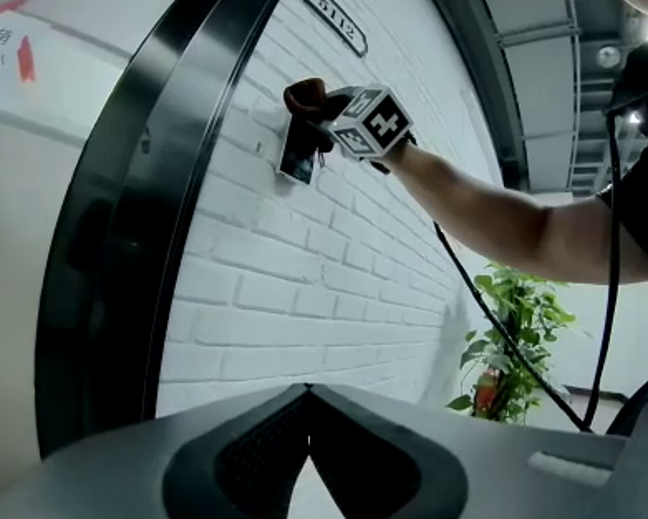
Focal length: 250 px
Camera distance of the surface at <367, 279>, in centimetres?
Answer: That's 66.5 centimetres.
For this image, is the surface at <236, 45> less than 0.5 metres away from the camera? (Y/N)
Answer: Y
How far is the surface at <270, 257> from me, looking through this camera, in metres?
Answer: It's about 0.439 metres away.
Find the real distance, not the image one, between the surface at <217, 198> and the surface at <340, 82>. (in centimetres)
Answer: Roughly 45.5 centimetres.
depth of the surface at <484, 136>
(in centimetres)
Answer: The camera is 191.0 centimetres from the surface at <484, 136>.
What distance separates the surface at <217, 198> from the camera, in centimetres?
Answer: Roughly 36.1 centimetres from the viewpoint.
